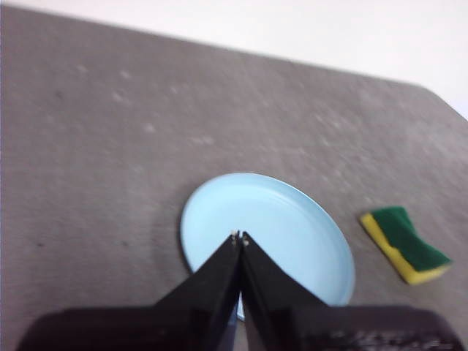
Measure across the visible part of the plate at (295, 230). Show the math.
Real size ≈ 20.2 cm
Edges: (182, 211), (350, 253)
Size in pixels = √((350 - 182)² + (253 - 211)²) = 173 px
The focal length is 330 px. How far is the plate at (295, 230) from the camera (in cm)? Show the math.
Depth = focal length · real size / size in pixels = 330 · 20.2 / 173 = 38.5 cm
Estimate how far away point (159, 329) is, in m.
0.05
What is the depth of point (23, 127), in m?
0.40
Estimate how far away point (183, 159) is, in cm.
45.7
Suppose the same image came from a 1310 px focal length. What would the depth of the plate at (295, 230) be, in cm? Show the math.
Depth = focal length · real size / size in pixels = 1310 · 20.2 / 173 = 153.0 cm
